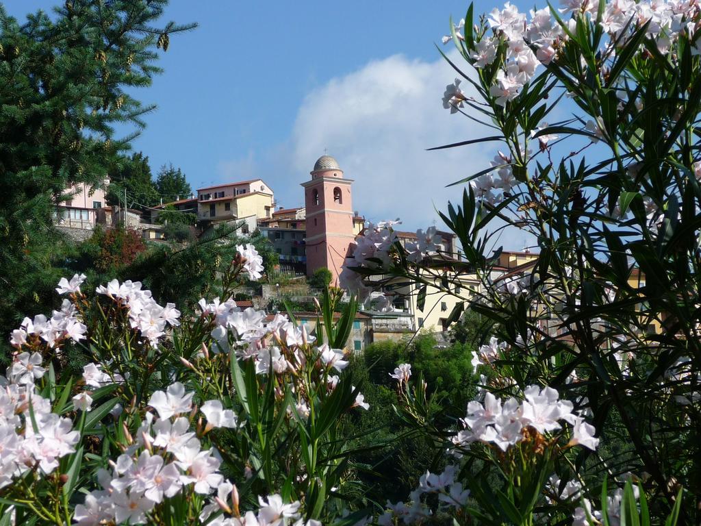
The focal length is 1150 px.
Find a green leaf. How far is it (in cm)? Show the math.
Location: (467, 142)
Opposite edges: (426, 149), (502, 137)
Span in the image = √((502 - 426)² + (149 - 137)²) = 77 px
Actual span ≈ 12.1 cm
Depth = focal length · actual span / span in the image = 1150 · 12.1 / 77 = 180.7 cm
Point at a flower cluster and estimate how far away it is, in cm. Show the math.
Location: (521, 418)
Opposite edges: (463, 421), (590, 424)
Span in the image = √((590 - 463)² + (424 - 421)²) = 127 px
Actual span ≈ 17.2 cm
Depth = focal length · actual span / span in the image = 1150 · 17.2 / 127 = 155.7 cm
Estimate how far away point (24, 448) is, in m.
1.527
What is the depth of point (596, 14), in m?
1.776
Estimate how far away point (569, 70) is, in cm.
176.6
